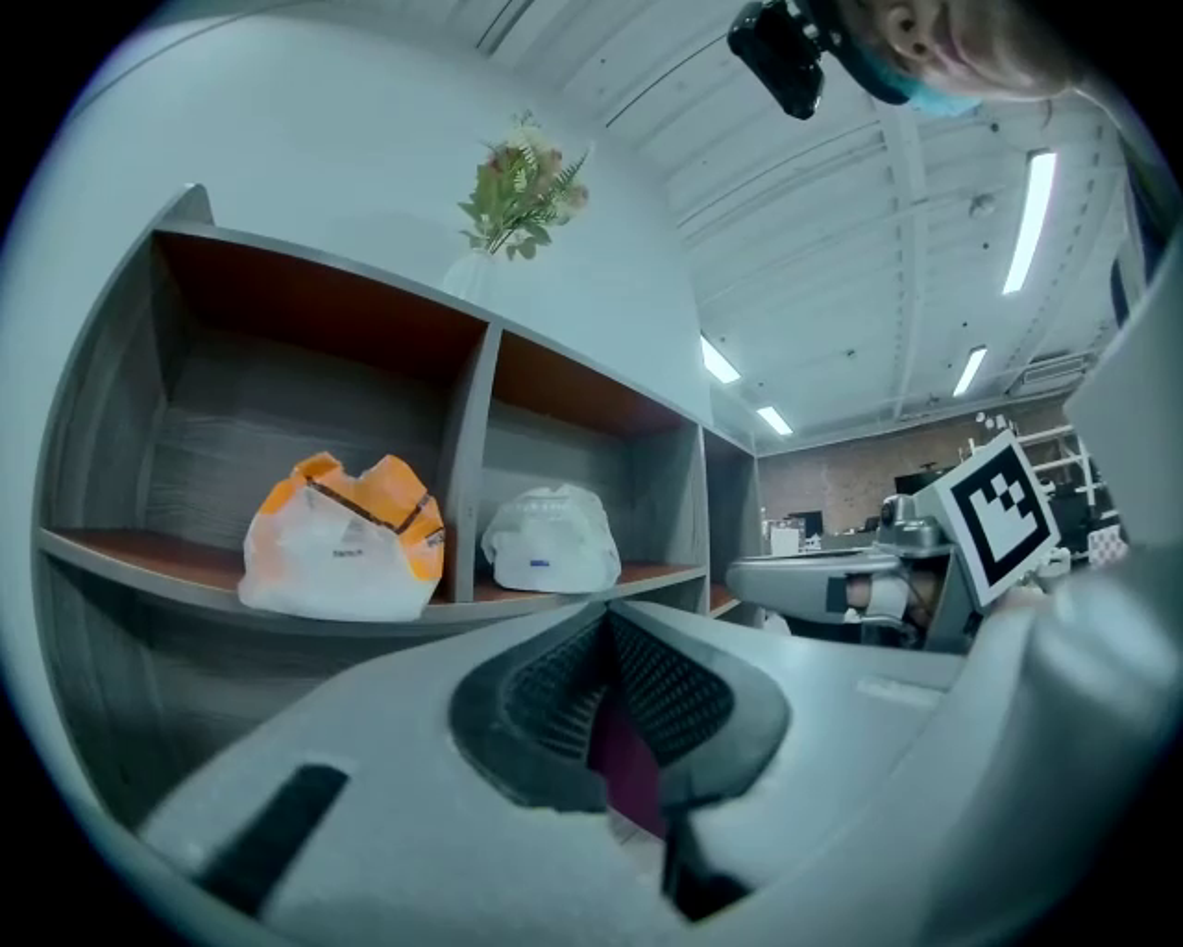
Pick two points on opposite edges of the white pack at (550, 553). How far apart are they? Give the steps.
True size ≈ 8.0 cm
Edges: (550, 487), (550, 592)
Size in pixels = 592 − 487 = 105 px
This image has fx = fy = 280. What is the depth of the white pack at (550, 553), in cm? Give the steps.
Depth = focal length × true size ÷ size in pixels = 280 × 8.0 ÷ 105 = 21.3 cm
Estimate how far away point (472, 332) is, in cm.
20.0
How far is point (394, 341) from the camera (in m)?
0.198
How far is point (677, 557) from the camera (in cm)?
38.0
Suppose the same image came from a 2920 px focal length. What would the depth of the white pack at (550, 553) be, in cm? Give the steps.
Depth = focal length × true size ÷ size in pixels = 2920 × 8.0 ÷ 105 = 222.5 cm
